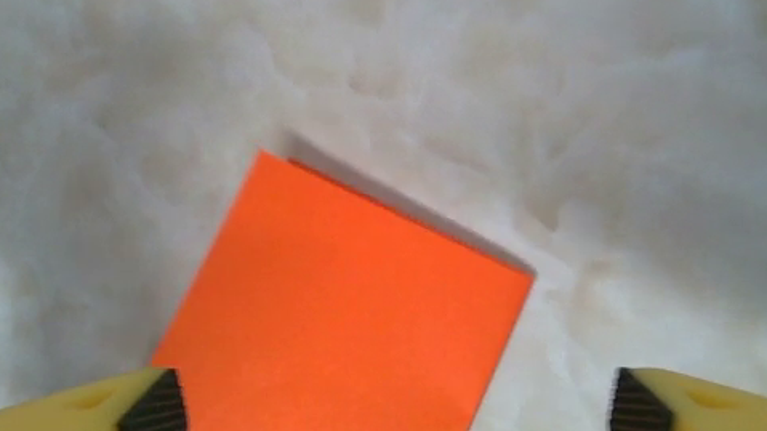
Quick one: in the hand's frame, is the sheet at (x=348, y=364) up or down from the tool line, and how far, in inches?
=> Down 2.5 in.
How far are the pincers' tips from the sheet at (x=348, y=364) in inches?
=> 3.9 in.
